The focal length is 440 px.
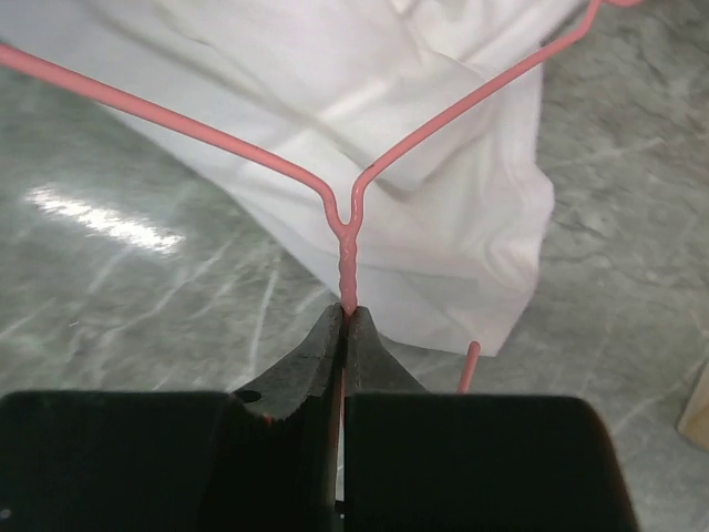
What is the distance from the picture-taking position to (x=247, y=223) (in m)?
0.210

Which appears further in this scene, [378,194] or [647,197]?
[647,197]

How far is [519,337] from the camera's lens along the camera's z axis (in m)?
0.257

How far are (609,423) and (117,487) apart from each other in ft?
1.077

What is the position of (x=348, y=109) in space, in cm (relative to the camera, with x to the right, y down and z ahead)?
(-0.6, -6.5, 18.2)

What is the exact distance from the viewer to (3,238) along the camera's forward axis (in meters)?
0.190

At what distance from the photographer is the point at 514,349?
25.8 centimetres

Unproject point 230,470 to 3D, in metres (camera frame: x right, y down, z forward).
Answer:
(-0.011, 0.017, 0.035)

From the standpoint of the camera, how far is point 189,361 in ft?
0.721

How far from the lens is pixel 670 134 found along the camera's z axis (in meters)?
0.246

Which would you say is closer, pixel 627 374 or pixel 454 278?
pixel 454 278

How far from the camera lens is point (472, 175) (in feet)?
0.722

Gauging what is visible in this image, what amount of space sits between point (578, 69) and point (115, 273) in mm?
254

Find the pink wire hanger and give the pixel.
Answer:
(355, 222)

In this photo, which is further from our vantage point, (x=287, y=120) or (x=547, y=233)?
(x=547, y=233)

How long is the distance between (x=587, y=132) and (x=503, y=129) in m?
0.053

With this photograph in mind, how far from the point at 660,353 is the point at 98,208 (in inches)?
13.27

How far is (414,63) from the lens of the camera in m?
0.185
